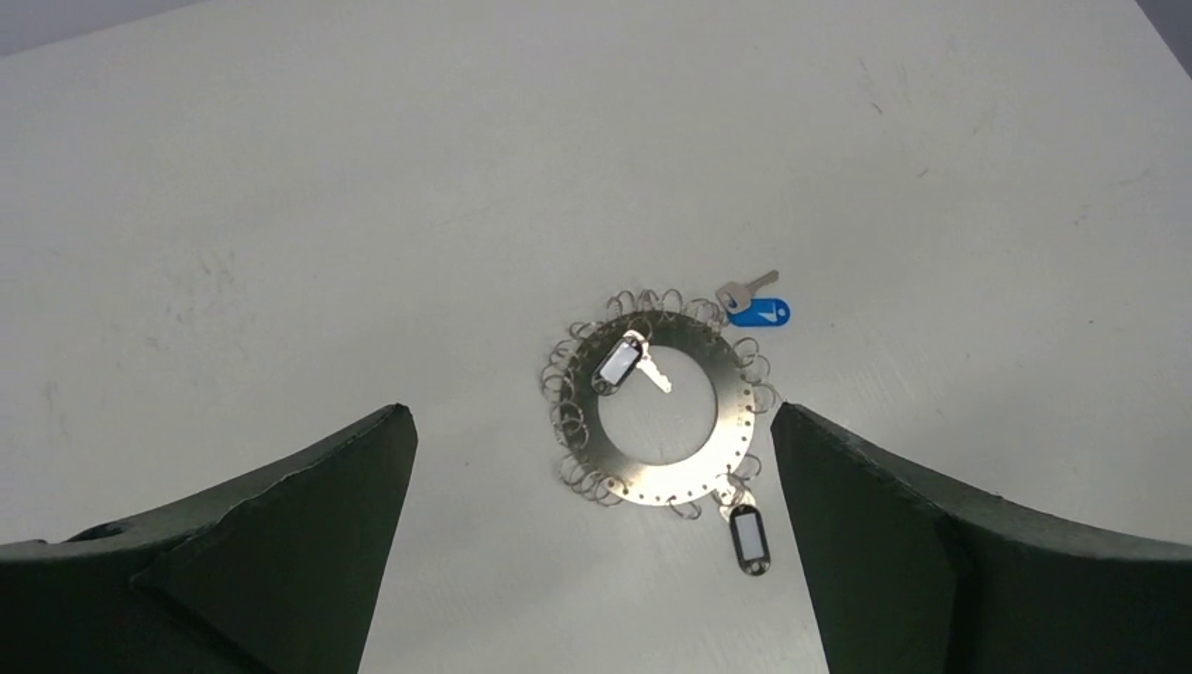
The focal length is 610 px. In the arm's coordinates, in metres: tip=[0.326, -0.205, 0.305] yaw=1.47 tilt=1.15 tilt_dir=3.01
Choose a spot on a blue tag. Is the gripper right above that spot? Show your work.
Blue tag: pixel (768, 315)
Spot straight below the gripper: (571, 477)
Offset right in the image ≈ 0.141 m
Offset up in the image ≈ 0.117 m
Image right, in the arm's axes = (cos(yaw), sin(yaw)) = (cos(1.47), sin(1.47)) = (0.101, 0.995)
Image up, in the arm's axes = (-sin(yaw), cos(yaw)) = (-0.995, 0.101)
Move = offset right × image right + offset up × image up = 0.141 × (0.101, 0.995) + 0.117 × (-0.995, 0.101) = (-0.102, 0.152) m
Goal = tip + move = (0.326, -0.205) + (-0.102, 0.152) = (0.224, -0.053) m
Distance to move = √((-0.102)² + 0.152²) = 0.183 m
Lined up (within 0.02 m)? 0.183 ≥ 0.02, so no
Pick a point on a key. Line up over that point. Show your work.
Key: pixel (734, 294)
Spot straight below the gripper: (571, 477)
Offset right in the image ≈ 0.116 m
Offset up in the image ≈ 0.132 m
Image right, in the arm's axes = (cos(yaw), sin(yaw)) = (cos(1.47), sin(1.47)) = (0.101, 0.995)
Image up, in the arm's axes = (-sin(yaw), cos(yaw)) = (-0.995, 0.101)
Move = offset right × image right + offset up × image up = 0.116 × (0.101, 0.995) + 0.132 × (-0.995, 0.101) = (-0.120, 0.129) m
Goal = tip + move = (0.326, -0.205) + (-0.120, 0.129) = (0.206, -0.076) m
Distance to move = √((-0.120)² + 0.129²) = 0.176 m
Lined up to begin with (within 0.02 m)? 0.176 ≥ 0.02, so no
